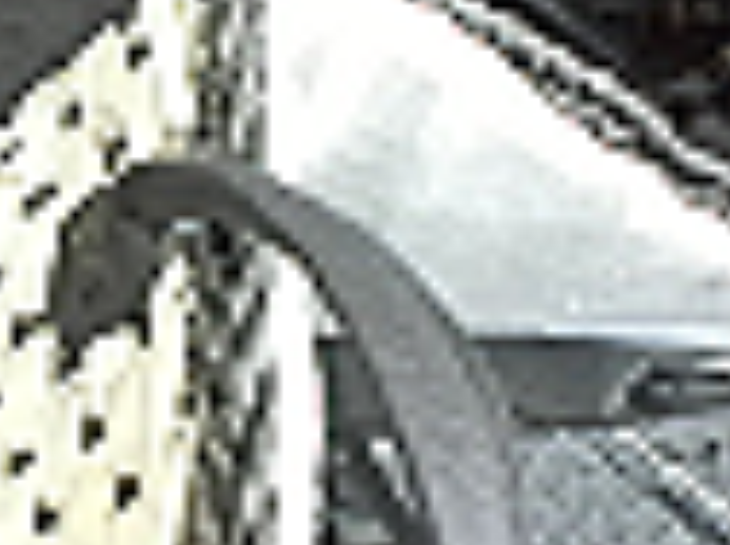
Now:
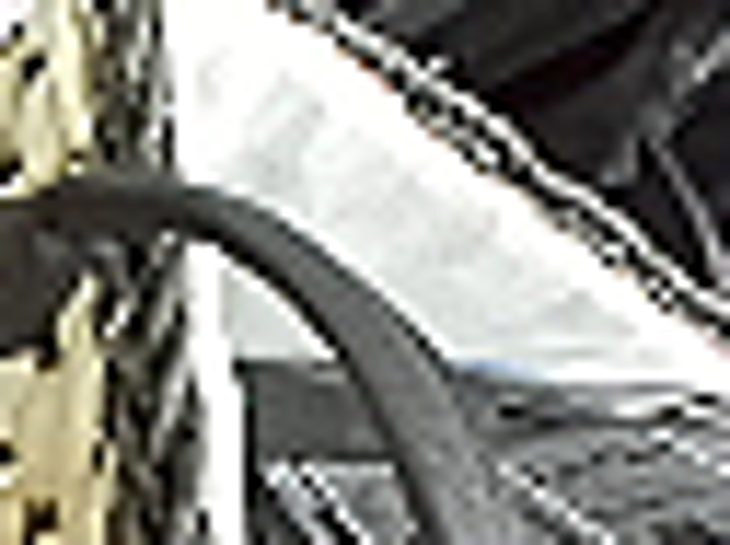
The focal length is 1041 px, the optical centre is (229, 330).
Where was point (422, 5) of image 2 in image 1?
out of view
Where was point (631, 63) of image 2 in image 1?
out of view
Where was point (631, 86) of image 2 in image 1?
out of view
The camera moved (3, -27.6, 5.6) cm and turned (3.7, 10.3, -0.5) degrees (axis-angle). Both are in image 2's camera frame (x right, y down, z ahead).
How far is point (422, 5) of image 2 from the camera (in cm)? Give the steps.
Same point in image 1: out of view, so can't triangulate
Depth by eye ≈ 146.0 cm
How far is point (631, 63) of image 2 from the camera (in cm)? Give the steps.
Same point in image 1: out of view, so can't triangulate
Depth by eye ≈ 112.9 cm
